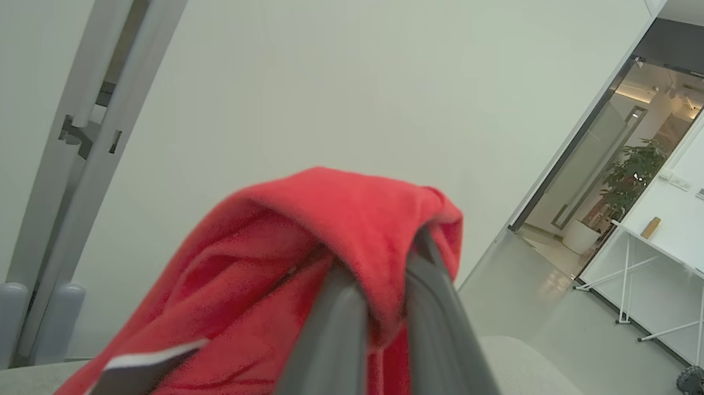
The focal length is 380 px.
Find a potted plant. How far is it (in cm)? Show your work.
Position in the image: (632, 171)
Opposite edges: (572, 250), (655, 140)
Apparent size = √((655 − 572)² + (250 − 140)²) = 138 px
Physical size ≈ 148.3 cm
Distance from the camera = focal length × physical size ÷ apparent size = 380 × 148.3 ÷ 138 = 408.4 cm
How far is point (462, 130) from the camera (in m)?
0.82
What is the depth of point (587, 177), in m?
4.33
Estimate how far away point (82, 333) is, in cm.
61.1
